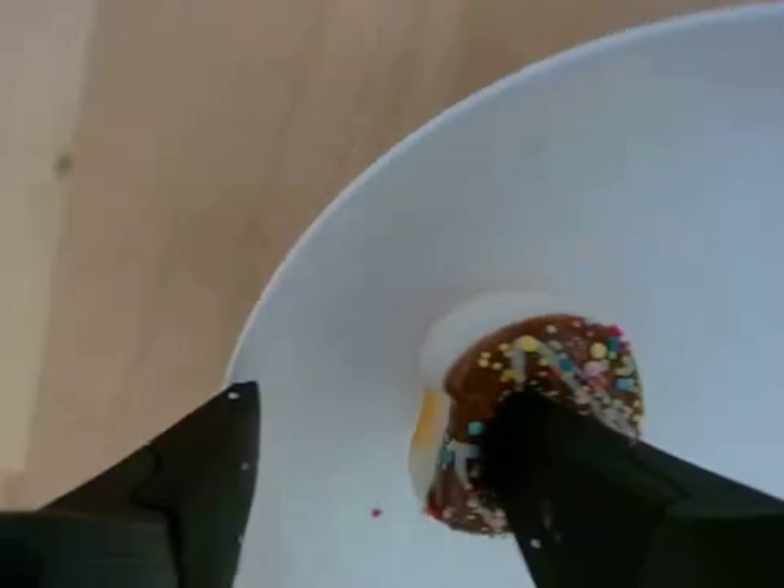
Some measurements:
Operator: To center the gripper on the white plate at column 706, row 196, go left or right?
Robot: right
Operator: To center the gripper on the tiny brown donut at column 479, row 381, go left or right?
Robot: right
